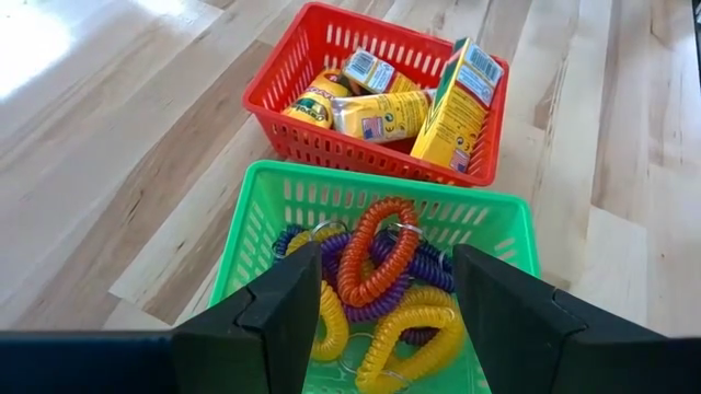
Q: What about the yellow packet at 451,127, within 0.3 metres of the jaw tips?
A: Yes.
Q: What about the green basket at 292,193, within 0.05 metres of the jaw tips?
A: No.
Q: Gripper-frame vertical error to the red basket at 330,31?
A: Up by 0.084 metres.
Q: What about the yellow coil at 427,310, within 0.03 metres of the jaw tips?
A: No.
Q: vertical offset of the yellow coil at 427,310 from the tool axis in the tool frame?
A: Down by 0.056 metres.
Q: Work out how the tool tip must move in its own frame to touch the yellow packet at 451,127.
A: Right by 0.052 metres, up by 0.022 metres, forward by 0.129 metres.
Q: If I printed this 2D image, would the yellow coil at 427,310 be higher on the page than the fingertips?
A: No.
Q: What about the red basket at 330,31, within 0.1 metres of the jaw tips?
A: No.
